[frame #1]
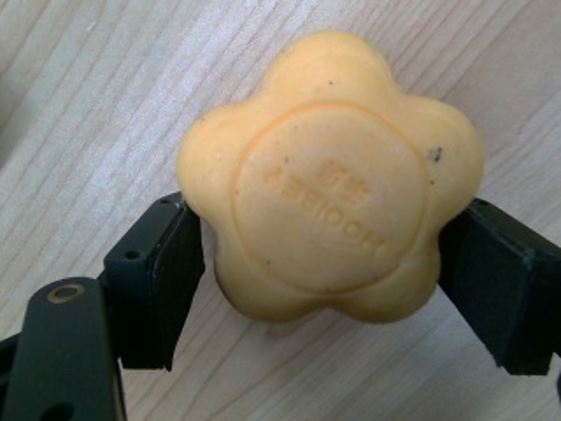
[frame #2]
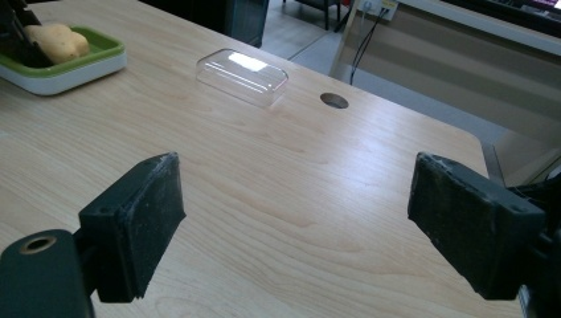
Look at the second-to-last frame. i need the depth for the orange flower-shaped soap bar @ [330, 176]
6.4 centimetres.
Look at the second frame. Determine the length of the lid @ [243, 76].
13.4 centimetres.
